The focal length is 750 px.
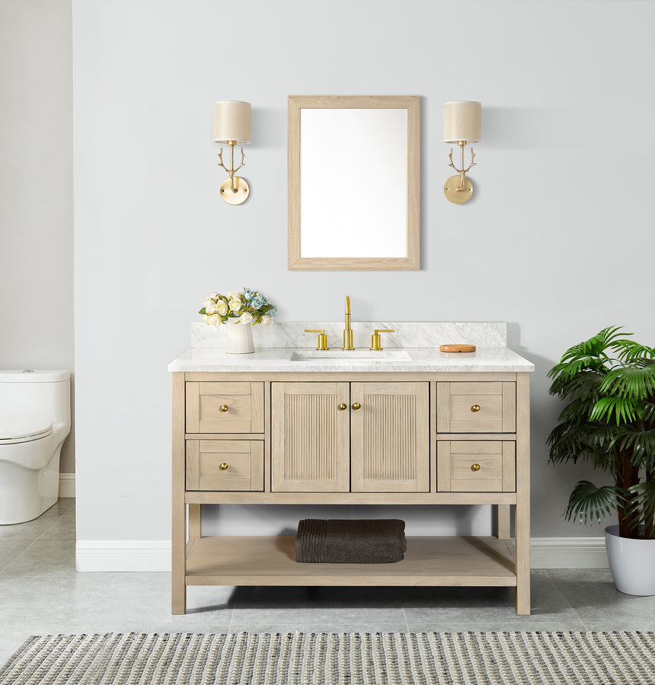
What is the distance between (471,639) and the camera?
7.87 ft

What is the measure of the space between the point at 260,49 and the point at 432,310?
1.22 meters

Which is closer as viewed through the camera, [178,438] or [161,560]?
[178,438]

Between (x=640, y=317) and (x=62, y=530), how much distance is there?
272cm

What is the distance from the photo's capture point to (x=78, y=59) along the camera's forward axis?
9.59 feet

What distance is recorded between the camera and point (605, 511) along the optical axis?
3002mm

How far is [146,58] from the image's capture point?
2926mm

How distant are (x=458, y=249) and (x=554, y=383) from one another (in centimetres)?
64

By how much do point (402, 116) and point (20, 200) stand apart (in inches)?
84.6

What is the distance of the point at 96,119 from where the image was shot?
9.66 ft

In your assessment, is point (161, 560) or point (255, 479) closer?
point (255, 479)

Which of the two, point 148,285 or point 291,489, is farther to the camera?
point 148,285

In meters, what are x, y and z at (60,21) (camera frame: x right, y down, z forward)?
(-1.37, -1.65, 3.87)

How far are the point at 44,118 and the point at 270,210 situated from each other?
1675 mm

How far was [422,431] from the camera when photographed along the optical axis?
8.32 ft

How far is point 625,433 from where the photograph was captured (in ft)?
8.54

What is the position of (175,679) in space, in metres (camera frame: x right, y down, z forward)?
(-0.43, 0.96, 2.15)

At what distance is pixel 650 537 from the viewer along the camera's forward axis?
2766 mm

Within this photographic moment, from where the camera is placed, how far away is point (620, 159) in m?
2.95

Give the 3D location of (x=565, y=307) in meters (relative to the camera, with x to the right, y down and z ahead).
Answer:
(0.95, -0.14, 3.00)

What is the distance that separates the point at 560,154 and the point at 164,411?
187cm
